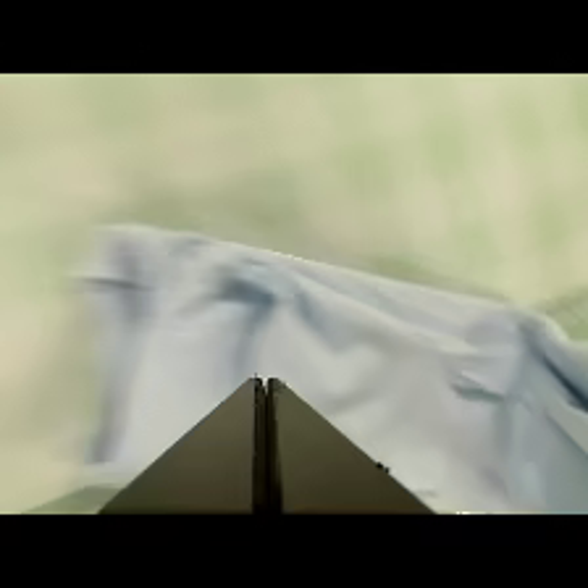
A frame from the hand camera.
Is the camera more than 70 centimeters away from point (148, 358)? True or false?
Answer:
false
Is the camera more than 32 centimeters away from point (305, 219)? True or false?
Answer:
true
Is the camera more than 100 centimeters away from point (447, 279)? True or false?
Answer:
false
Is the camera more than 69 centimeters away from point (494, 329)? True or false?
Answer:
false
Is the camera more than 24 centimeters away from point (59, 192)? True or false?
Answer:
true
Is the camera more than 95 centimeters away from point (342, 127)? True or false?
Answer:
false
